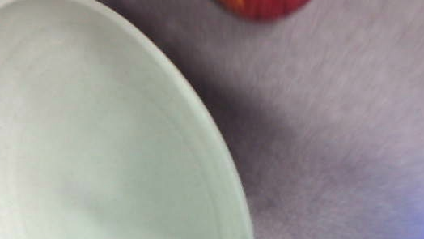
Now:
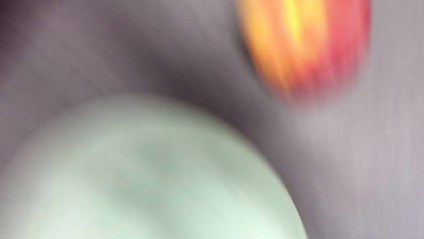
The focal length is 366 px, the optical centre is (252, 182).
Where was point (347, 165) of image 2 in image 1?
[316, 76]
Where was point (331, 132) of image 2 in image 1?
[295, 38]
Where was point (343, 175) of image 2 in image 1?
[312, 88]
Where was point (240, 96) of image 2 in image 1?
[185, 4]
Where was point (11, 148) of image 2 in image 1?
out of view
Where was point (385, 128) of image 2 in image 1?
[357, 26]
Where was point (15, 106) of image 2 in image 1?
out of view
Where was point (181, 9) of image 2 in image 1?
out of view
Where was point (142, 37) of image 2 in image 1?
out of view
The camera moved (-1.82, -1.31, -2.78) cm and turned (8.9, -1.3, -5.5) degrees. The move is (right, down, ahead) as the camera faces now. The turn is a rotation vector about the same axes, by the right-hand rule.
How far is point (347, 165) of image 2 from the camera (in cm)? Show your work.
In image 1: (316, 76)
Lens distortion: small
Without the rotation = (316, 76) rotated by (-8.9, 1.3, 5.5) degrees = (329, 142)
Disparity in y = 142 - 165 = -23 px
Pixels from centre = 142 - 182 = -40 px
Depth = (focal length * move down - pixels from centre * move ahead) / disparity = (366 * (-1.31) - (-40) * (-2.78)) / (-23) = (-479.46 - 111.2) / (-23) = -590.66 / (-23) = 25.7 cm
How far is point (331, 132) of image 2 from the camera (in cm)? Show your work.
In image 1: (295, 38)
Lens distortion: small
Without the rotation = (295, 38) rotated by (-8.9, 1.3, 5.5) degrees = (312, 105)
Disparity in y = 105 - 132 = -27 px
Pixels from centre = 105 - 182 = -77 px
Depth = (focal length * move down - pixels from centre * move ahead) / disparity = (366 * (-1.31) - (-77) * (-2.78)) / (-27) = (-479.46 - 214.06) / (-27) = -693.52 / (-27) = 25.7 cm
